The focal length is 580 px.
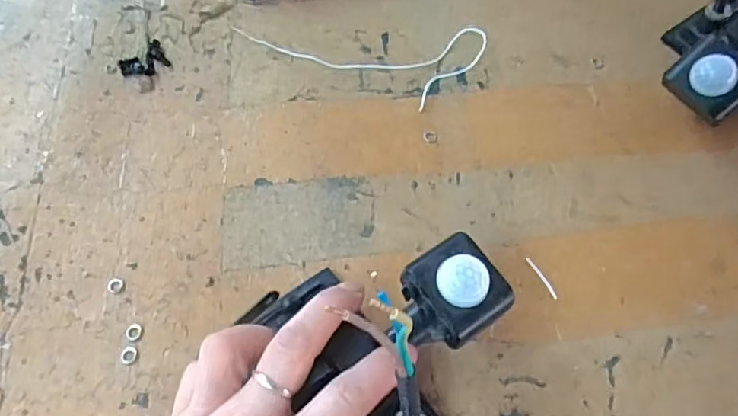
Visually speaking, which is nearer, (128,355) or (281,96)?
(128,355)

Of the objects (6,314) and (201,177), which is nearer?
(6,314)

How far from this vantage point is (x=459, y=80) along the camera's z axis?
1.268ft

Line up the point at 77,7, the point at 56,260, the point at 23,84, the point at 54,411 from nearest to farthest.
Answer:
the point at 54,411
the point at 56,260
the point at 23,84
the point at 77,7

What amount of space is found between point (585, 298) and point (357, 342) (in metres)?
0.135

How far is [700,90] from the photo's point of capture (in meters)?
0.333

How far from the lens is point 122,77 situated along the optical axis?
0.375 meters

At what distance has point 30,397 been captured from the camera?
283mm

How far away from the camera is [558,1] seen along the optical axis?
426mm

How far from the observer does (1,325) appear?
29.8 cm

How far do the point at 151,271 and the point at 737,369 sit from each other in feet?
1.024

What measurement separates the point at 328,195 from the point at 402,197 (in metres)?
0.044

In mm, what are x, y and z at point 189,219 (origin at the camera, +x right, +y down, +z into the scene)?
(-102, 6, 332)

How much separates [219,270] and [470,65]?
21.1 centimetres

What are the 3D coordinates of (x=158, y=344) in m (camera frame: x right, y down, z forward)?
(-0.107, 0.070, 0.297)

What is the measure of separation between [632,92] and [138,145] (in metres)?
0.320

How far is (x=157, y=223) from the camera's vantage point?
331mm

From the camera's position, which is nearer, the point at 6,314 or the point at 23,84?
the point at 6,314

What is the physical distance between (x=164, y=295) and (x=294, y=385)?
0.357 feet

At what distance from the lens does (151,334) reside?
11.82 inches

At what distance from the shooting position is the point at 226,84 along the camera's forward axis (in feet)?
1.245

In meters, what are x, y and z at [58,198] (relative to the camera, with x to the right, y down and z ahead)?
(-0.177, -0.005, 0.333)

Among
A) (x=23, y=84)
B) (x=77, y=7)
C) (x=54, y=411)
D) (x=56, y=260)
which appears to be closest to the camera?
(x=54, y=411)
